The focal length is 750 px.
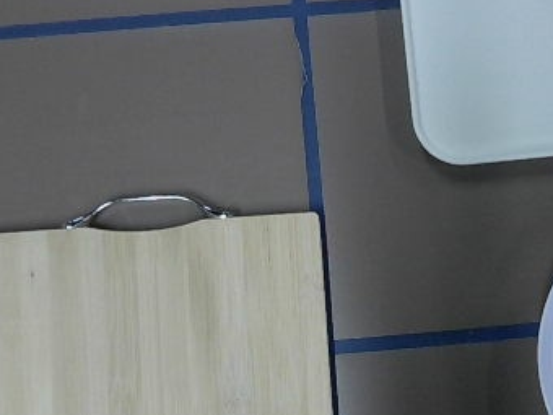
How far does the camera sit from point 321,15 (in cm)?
54.0

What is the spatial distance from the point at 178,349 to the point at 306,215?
0.127 metres

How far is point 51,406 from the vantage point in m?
0.536

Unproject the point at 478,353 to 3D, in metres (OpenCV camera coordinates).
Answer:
(0.141, 0.102, 0.514)

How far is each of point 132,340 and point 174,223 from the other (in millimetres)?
85

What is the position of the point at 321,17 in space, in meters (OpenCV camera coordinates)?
(0.032, -0.137, 0.540)

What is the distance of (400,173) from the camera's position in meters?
0.526

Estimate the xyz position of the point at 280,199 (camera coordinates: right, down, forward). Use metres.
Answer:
(0.003, -0.006, 0.534)

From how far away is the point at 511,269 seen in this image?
0.515m

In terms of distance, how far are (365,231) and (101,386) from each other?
21.0 cm

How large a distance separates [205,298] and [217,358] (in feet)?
0.138

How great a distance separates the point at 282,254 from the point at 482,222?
0.468 feet

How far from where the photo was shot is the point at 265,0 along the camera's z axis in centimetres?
54.5

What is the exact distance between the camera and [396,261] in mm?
523

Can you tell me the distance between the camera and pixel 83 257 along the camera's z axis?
0.542 meters

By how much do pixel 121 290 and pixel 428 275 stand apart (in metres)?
0.214

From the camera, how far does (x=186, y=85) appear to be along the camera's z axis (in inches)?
21.51

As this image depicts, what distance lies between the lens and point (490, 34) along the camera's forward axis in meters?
0.523

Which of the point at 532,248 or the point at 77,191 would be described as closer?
the point at 532,248

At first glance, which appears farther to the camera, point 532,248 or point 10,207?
point 10,207

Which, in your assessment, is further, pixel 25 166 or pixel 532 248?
pixel 25 166
